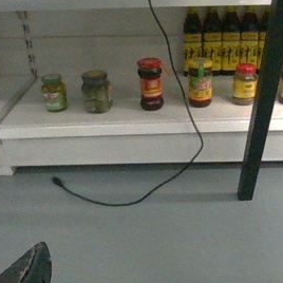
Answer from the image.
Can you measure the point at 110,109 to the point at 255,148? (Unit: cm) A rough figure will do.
About 46 cm
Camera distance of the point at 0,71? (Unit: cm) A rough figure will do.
About 156 cm
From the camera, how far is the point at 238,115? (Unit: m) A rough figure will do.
About 1.16 m
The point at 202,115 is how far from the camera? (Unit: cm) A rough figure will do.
About 118 cm
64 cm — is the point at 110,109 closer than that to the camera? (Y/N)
N
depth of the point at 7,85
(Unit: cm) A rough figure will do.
About 146 cm
